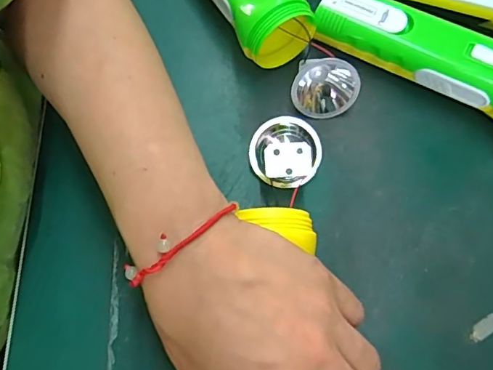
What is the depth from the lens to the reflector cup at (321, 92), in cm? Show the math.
Edge pixels: (291, 88), (360, 88)
Physical span parallel to the image plane: about 4.8 cm
Span in pixels = 360 - 291 = 69 px
Focal length: about 480 px
Distance from the camera = focal length * physical span / span in pixels = 480 * 4.8 / 69 = 33.4 cm
